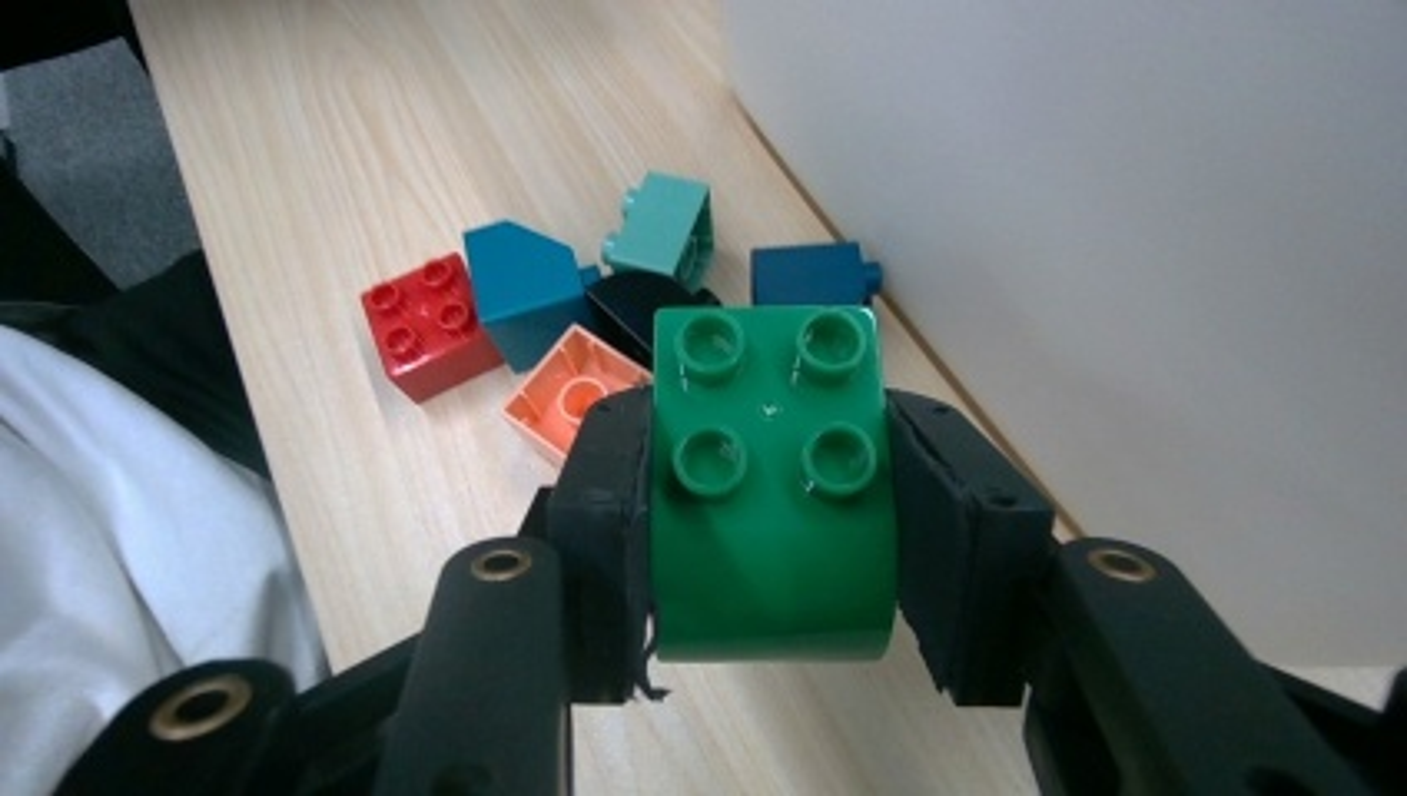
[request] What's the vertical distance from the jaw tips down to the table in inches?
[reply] 3.4 inches
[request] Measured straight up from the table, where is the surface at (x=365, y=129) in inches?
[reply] 0.0 inches
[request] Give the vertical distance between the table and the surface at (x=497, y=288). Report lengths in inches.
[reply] 1.2 inches
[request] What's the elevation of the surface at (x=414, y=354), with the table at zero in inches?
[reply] 0.7 inches
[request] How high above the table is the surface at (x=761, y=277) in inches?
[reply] 1.2 inches
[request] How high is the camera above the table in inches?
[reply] 7.5 inches
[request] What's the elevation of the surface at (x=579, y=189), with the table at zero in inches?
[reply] 0.0 inches
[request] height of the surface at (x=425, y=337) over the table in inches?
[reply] 0.7 inches
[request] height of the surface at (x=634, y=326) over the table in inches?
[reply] 1.2 inches
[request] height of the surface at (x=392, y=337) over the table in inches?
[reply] 0.8 inches
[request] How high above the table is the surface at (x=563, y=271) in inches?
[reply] 1.2 inches
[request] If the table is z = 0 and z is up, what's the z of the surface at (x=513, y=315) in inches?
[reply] 1.2 inches
